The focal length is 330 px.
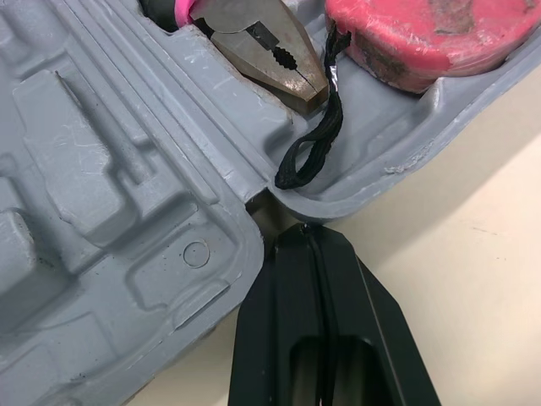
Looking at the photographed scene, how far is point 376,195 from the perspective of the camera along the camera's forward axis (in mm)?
85

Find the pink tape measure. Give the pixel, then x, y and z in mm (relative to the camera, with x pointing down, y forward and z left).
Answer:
(423, 34), at (-49, 97, -45)

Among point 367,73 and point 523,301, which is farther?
point 367,73

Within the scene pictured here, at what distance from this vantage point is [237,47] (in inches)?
4.32

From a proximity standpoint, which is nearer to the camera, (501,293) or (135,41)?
(501,293)

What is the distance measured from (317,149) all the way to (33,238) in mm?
84

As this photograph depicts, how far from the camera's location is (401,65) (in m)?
0.101

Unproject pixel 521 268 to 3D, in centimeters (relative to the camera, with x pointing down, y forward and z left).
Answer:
(1.9, 9.3, -7.1)

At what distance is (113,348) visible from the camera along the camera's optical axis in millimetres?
91

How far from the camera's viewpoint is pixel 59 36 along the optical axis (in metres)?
0.120

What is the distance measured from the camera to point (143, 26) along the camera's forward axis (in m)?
0.116

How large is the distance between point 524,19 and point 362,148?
0.058 metres

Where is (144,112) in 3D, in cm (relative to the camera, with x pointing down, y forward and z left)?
(-2.7, 10.2, 3.9)

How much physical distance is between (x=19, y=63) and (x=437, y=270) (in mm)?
157

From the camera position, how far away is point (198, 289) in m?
0.082

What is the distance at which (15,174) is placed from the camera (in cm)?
10.5

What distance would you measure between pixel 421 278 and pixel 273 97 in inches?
2.70

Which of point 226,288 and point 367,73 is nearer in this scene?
point 226,288
